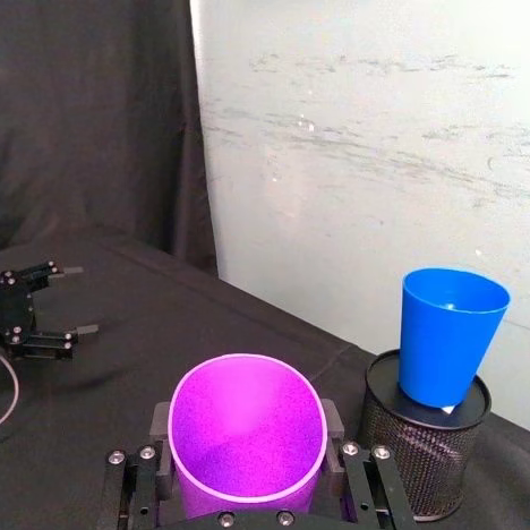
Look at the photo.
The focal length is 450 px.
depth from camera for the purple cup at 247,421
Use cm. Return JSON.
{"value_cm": 17.2}

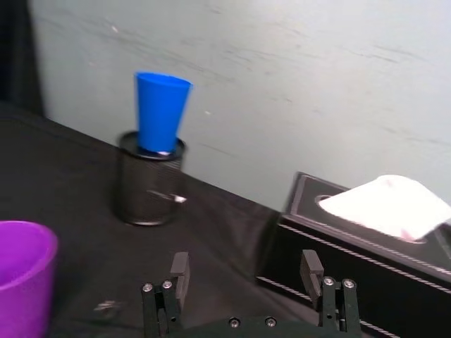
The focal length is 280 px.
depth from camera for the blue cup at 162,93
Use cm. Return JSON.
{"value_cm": 29.1}

